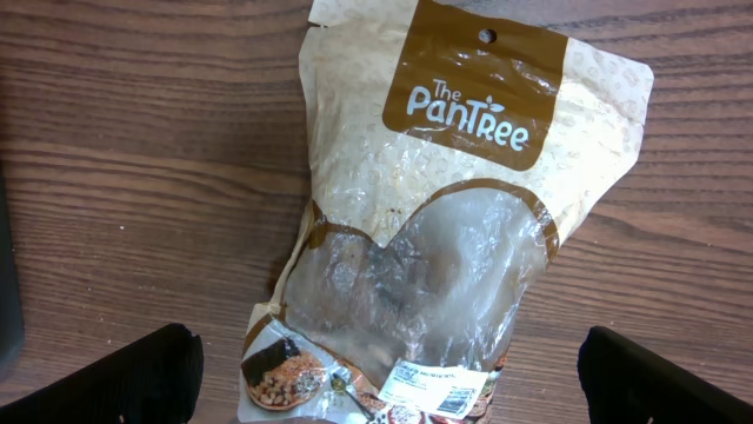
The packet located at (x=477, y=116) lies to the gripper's right.
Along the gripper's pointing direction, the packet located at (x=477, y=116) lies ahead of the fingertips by 0.092 meters.
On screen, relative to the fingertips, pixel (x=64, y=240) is higher.
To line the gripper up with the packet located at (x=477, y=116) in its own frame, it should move 0.042 meters right and 0.038 meters up.
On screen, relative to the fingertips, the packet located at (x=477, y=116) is higher.
